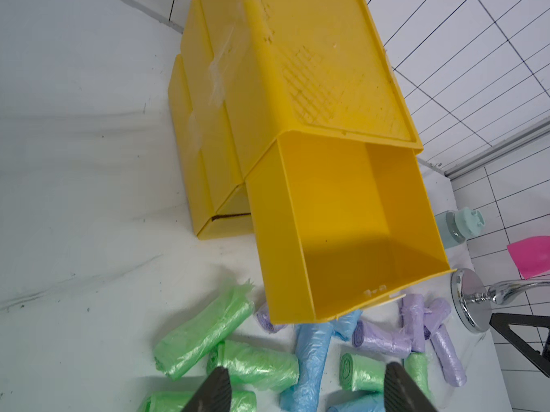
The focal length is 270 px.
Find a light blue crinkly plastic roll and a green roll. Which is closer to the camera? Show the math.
Light blue crinkly plastic roll: at (349, 324), depth ≈ 40.0 cm
Green roll: at (262, 368), depth ≈ 30.6 cm
Depths: 30.6 < 40.0
Closer to the camera: green roll
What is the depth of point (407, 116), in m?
0.295
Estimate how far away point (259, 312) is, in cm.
35.0
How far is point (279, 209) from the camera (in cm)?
18.8
